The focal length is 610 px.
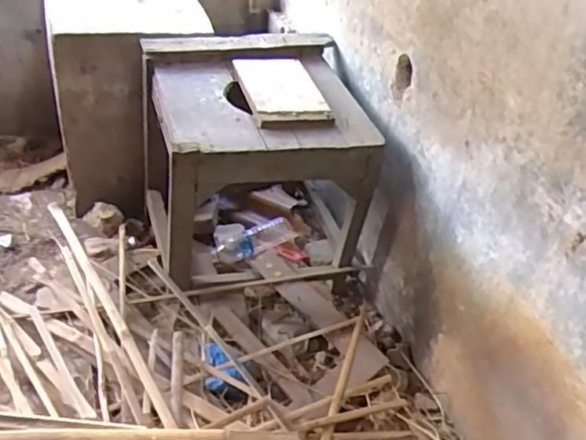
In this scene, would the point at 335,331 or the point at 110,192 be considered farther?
the point at 110,192

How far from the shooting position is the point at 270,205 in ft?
5.183

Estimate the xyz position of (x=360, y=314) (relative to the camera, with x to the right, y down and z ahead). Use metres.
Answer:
(0.144, 0.204, 1.307)

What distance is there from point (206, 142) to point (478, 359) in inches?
24.92

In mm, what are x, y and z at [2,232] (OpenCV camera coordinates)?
(-681, 30, 1425)

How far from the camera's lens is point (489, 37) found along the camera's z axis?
0.952 m

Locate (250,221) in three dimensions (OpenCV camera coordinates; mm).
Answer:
(-110, 3, 1565)

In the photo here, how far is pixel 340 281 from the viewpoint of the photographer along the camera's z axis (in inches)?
57.85

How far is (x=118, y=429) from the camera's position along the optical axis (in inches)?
38.83

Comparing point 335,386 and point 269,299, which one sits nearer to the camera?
point 335,386

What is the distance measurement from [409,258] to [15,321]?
0.789 metres

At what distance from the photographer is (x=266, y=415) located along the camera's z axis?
111.4 centimetres

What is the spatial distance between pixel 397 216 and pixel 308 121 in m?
0.281

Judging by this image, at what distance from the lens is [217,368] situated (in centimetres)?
116.8

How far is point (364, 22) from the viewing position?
4.356 feet

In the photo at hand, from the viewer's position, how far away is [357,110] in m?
1.262

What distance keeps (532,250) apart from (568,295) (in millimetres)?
88

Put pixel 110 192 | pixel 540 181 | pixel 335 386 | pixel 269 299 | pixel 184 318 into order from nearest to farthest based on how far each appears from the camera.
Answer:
pixel 540 181 → pixel 335 386 → pixel 184 318 → pixel 269 299 → pixel 110 192

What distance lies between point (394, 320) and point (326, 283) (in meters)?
0.200

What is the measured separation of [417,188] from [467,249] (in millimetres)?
175

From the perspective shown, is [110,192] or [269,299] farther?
[110,192]

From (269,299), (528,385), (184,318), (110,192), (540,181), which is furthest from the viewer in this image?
(110,192)

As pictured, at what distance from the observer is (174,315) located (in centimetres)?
126.3
